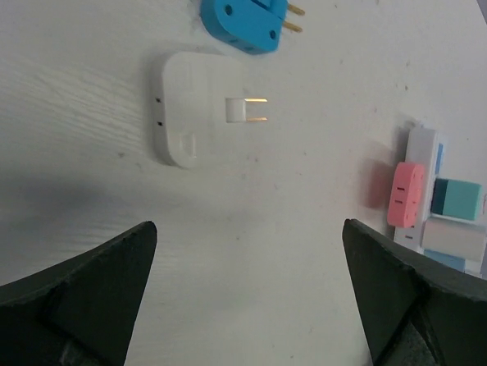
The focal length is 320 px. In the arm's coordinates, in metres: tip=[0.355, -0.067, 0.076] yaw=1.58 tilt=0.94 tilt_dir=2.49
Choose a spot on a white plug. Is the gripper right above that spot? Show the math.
White plug: at (197, 107)
Where the gripper would land: (184, 198)
Error right in the image ≈ 0.002 m
Error up in the image ≈ 0.055 m
Image right, in the arm's axes = (cos(yaw), sin(yaw)) = (cos(1.58), sin(1.58)) = (-0.009, 1.000)
Image up, in the arm's axes = (-sin(yaw), cos(yaw)) = (-1.000, -0.009)
Move = error right * image right + error up * image up = 0.002 * (-0.009, 1.000) + 0.055 * (-1.000, -0.009) = (-0.055, 0.002) m
New position = tip + move = (0.355, -0.067) + (-0.055, 0.002) = (0.300, -0.065) m
Length of the move = sqrt((-0.055)^2 + 0.002^2) = 0.055 m
Lined up (within 0.02 m)? 0.055 >= 0.02, so no
